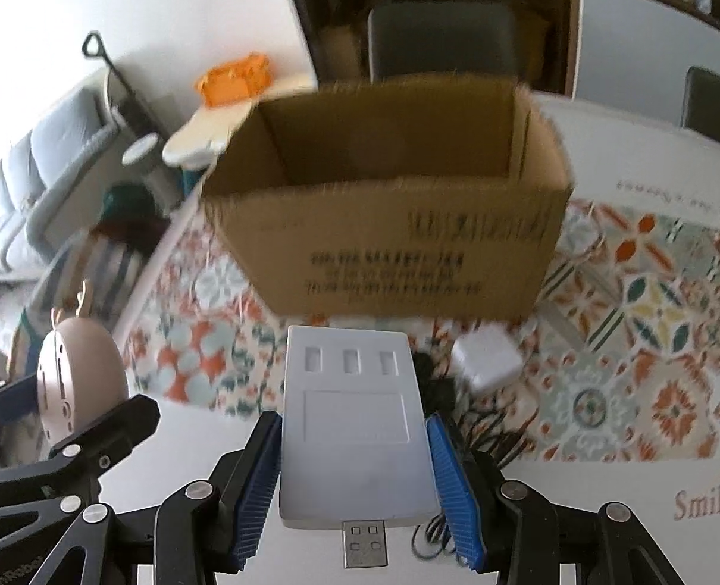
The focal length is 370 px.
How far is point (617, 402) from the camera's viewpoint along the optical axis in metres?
0.232

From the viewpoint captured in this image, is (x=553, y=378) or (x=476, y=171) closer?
(x=553, y=378)

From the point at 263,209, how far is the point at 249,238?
0.113 ft

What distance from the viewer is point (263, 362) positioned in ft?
1.030

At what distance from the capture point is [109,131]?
1438 mm

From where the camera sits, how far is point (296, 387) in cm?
11.7

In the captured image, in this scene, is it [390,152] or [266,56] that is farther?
[266,56]

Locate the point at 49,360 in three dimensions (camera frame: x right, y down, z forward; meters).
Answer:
(-0.153, 0.029, 0.131)

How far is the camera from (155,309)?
381mm

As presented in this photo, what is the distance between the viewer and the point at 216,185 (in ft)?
0.787

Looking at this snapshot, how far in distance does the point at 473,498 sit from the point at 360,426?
0.047m

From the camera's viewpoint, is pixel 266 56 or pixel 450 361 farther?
pixel 266 56

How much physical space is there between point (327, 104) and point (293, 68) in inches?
54.82

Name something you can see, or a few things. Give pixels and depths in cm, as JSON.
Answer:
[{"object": "white USB hub", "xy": [356, 424], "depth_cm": 10.8}]

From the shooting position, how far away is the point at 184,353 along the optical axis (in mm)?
335

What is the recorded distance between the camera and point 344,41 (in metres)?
1.047

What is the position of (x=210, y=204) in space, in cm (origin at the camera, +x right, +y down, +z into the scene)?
(-9.4, -5.7, 21.4)

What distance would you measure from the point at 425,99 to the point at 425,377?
0.739 feet
